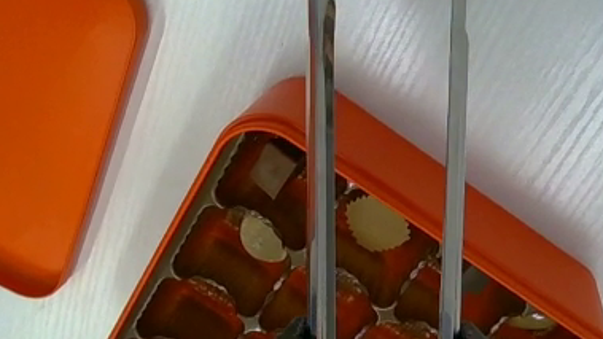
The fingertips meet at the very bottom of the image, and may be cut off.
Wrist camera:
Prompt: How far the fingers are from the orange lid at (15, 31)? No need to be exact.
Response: 23 cm.

